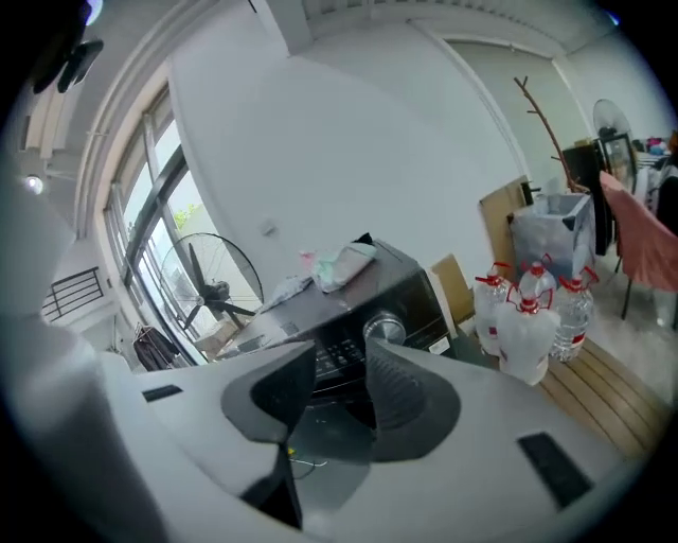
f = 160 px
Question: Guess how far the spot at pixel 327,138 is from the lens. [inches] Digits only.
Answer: 35.6

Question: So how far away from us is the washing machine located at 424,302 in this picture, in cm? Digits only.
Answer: 24.9

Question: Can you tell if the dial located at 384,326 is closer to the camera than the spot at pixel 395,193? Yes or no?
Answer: Yes

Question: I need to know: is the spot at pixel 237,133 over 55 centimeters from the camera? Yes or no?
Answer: Yes

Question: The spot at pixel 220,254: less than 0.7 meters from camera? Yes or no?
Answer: No

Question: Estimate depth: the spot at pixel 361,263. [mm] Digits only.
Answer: 395

